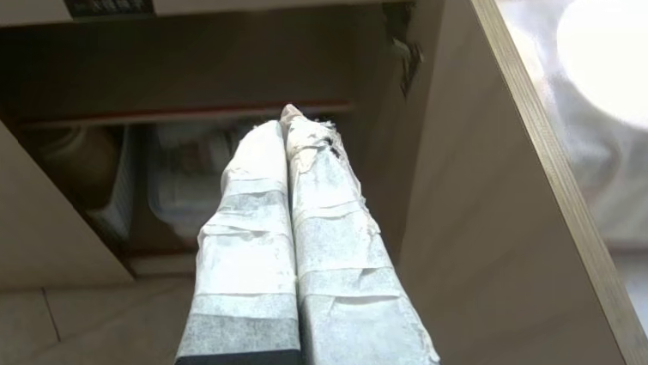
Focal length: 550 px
closer to camera (the spot at (400, 178) vs the spot at (629, 26)) ... spot at (400, 178)
distance between the spot at (68, 314) and the spot at (25, 45) (centimeters) ... 59.2
Distance (the spot at (400, 178), the spot at (145, 255)) (centimeters) ... 66.3
camera proximity the spot at (401, 2) vs the spot at (145, 255) ... spot at (401, 2)
